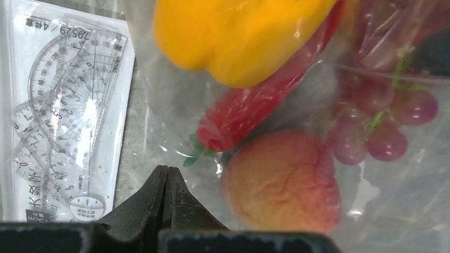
Toward the peach, the pepper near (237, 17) must move in the image in this vertical direction: down.
Increasing the gripper's distance from the peach requires a lateral move to the left.
to line up with the gripper, the pepper should go in the frame to the left.
